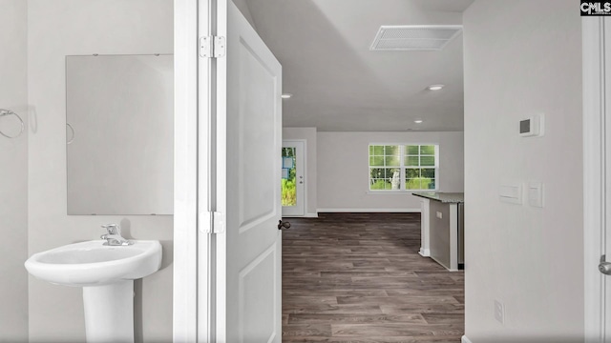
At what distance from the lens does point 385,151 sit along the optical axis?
9.30 m

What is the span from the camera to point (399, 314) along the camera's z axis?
2.73 metres

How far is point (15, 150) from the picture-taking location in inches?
68.6

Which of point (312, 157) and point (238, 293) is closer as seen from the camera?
point (238, 293)

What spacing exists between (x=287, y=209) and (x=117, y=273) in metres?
7.07

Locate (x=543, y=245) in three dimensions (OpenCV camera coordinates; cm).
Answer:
(105, 33, 153)

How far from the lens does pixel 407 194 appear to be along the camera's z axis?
9203 mm

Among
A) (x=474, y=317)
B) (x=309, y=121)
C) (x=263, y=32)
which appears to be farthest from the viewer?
(x=309, y=121)

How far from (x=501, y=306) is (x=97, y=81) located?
8.10 ft

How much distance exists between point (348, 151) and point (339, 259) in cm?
500

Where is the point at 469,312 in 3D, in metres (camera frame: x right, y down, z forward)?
(1.05, 0.90, 2.22)

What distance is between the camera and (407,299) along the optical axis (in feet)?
10.0

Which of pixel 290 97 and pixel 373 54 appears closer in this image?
pixel 373 54

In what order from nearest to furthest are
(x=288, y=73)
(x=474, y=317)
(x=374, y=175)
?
(x=474, y=317) < (x=288, y=73) < (x=374, y=175)

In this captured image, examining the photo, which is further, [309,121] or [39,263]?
[309,121]

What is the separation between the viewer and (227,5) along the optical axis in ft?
4.44

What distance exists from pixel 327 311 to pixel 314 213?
5.70m

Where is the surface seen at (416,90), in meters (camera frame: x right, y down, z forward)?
(1.50, -1.10, 4.68)

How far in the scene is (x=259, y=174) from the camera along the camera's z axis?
1.74 m

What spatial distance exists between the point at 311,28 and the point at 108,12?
134 centimetres

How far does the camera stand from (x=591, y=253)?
120cm

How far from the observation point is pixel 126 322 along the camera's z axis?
1697mm

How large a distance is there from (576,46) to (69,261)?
2.37 metres
